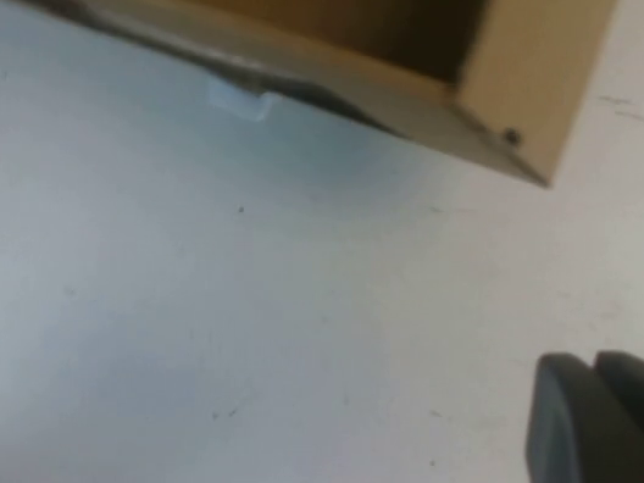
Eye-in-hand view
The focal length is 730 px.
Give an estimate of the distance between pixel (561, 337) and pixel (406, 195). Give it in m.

0.115

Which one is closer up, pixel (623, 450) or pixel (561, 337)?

pixel (623, 450)

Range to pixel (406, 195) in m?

0.423

